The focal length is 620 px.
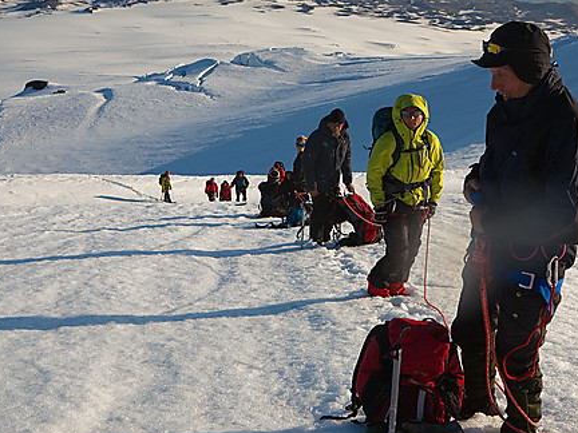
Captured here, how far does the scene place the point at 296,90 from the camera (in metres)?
48.1

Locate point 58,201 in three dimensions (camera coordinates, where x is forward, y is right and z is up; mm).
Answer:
(17190, -6668, 445)

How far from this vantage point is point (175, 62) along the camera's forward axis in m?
70.5

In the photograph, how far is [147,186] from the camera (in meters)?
22.1

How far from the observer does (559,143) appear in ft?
9.94

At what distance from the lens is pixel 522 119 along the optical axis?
10.5 ft

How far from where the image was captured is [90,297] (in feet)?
21.3

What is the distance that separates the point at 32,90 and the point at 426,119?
5830cm

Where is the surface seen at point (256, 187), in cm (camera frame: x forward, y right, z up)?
(2127, -117, 100)

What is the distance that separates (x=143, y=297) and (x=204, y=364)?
6.44ft

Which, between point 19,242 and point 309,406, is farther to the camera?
point 19,242

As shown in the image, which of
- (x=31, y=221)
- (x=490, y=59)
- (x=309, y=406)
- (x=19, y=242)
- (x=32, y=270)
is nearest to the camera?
(x=490, y=59)

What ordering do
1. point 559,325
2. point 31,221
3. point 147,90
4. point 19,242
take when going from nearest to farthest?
point 559,325
point 19,242
point 31,221
point 147,90

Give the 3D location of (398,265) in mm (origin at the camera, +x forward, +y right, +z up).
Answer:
(6251, 1052, -478)

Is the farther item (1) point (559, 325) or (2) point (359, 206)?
(2) point (359, 206)

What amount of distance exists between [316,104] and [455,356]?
126ft

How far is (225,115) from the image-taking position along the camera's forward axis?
4363 cm

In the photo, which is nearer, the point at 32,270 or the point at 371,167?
the point at 371,167

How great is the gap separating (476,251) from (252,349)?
2295mm

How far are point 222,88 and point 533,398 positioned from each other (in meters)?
48.4

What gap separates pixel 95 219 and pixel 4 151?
1239 inches

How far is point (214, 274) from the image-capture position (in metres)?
7.57

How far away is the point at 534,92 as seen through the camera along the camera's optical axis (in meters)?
3.13
